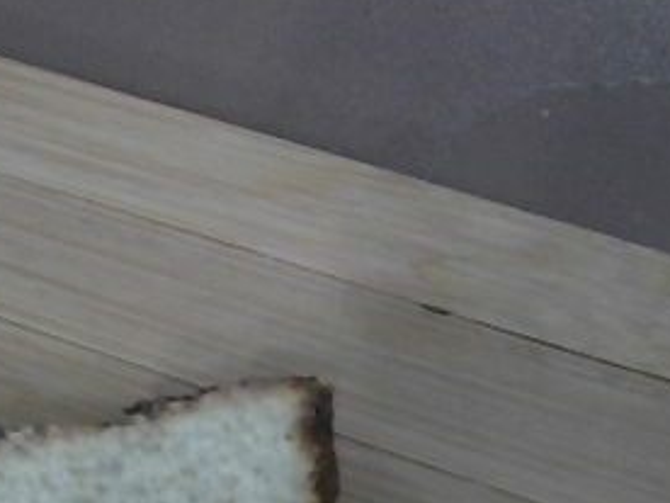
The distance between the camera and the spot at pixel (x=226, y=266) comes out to 178mm.
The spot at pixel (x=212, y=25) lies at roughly 206mm from the camera.
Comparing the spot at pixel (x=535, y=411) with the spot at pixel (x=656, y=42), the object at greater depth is the spot at pixel (x=656, y=42).
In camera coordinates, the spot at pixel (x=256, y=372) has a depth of 173mm.
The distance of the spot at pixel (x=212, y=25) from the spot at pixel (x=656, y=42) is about 76mm.
